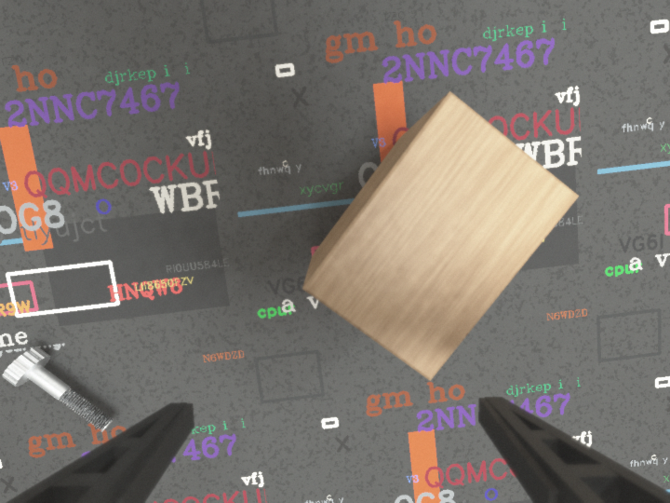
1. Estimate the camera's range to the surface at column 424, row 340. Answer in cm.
12.4 centimeters, roughly.
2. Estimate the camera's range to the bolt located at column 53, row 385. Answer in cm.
19.7 centimeters, roughly.
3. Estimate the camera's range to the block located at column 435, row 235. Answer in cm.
12.0 centimeters, roughly.
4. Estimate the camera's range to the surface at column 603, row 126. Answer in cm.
19.8 centimeters, roughly.
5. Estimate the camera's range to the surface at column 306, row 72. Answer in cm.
19.2 centimeters, roughly.
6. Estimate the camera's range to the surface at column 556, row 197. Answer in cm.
11.9 centimeters, roughly.
